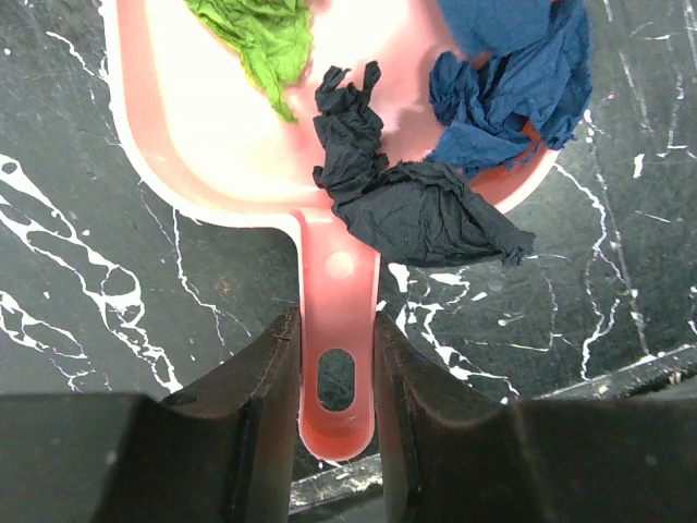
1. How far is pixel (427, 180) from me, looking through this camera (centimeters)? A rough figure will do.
12 cm.
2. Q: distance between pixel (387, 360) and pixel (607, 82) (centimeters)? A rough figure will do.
13 cm.
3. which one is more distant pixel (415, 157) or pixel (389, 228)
Pixel (415, 157).
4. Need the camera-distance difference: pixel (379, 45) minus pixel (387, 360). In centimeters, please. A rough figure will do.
5 cm.
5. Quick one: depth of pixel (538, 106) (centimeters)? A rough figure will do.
12 cm.
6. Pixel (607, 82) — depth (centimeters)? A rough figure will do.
15 cm.
